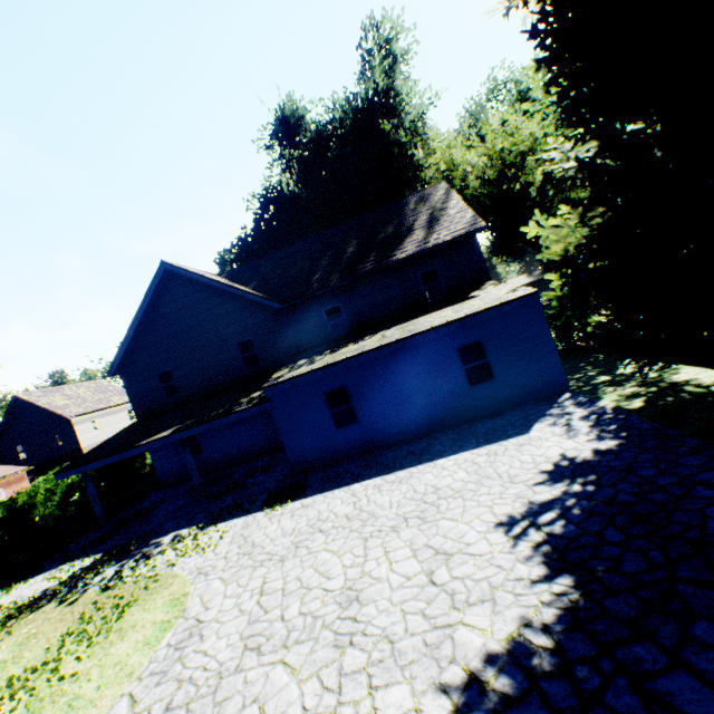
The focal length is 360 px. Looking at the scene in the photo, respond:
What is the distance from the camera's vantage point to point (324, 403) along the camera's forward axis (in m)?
13.2

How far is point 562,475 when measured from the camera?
6914 mm

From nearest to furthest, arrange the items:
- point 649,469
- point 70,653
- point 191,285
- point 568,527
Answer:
point 568,527 < point 649,469 < point 70,653 < point 191,285

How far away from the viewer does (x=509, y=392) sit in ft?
40.0

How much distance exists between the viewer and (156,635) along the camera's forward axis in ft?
21.2

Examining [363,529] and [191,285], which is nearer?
[363,529]

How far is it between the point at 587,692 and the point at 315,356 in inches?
510

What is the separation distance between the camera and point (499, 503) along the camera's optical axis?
675cm

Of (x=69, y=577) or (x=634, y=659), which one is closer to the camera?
(x=634, y=659)

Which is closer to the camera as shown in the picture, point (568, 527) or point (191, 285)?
point (568, 527)

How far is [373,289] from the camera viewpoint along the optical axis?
1755cm

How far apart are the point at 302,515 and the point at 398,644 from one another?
527 cm

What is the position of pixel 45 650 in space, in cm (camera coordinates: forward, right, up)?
(728, -636, -599)

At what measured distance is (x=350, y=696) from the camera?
403 cm

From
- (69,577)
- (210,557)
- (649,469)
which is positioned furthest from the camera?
(69,577)

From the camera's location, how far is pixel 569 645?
3.74 metres

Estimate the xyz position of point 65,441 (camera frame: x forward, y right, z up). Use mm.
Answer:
(38469, -31436, -9076)

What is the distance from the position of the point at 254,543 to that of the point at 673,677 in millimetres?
7869

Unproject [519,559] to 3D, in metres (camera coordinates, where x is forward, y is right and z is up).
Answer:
(5.17, 2.35, -2.93)

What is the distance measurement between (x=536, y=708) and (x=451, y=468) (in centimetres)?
582

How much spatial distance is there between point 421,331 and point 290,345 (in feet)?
27.1

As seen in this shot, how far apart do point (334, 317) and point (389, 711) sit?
83.3 feet

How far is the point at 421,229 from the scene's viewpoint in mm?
18250
